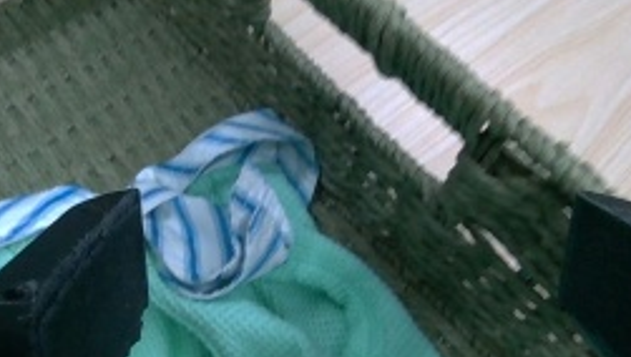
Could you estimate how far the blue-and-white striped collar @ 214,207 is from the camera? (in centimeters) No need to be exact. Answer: Approx. 19 cm
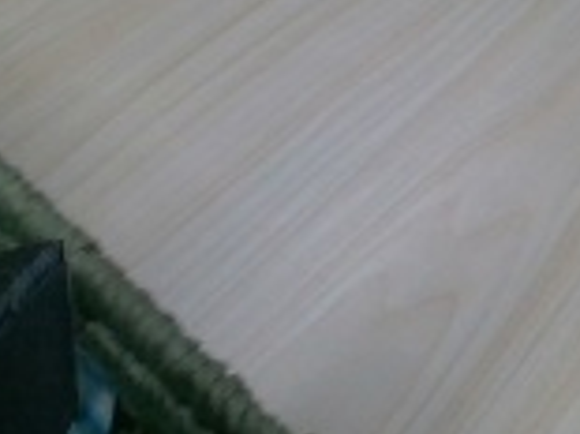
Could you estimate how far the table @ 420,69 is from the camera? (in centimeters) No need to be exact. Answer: Approx. 31 cm
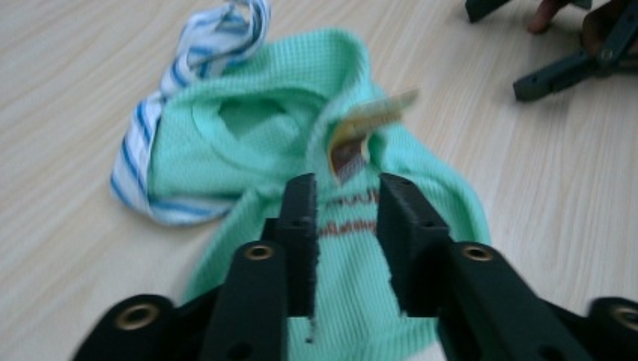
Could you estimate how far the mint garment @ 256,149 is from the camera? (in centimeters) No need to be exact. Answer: Approx. 17 cm
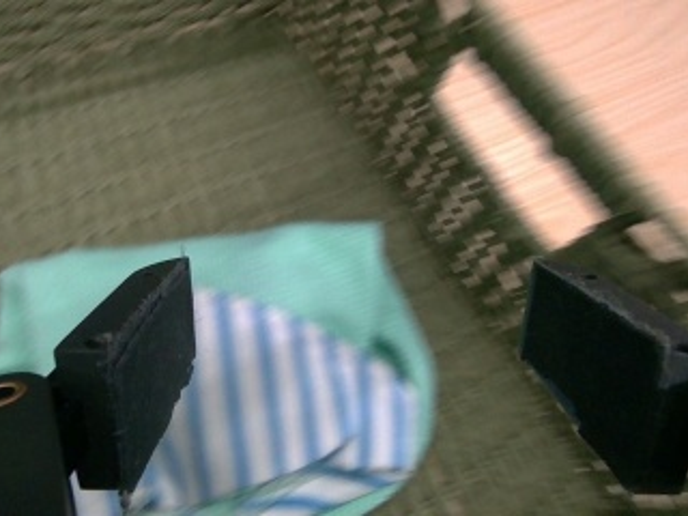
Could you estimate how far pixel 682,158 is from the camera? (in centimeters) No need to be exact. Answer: Approx. 32 cm
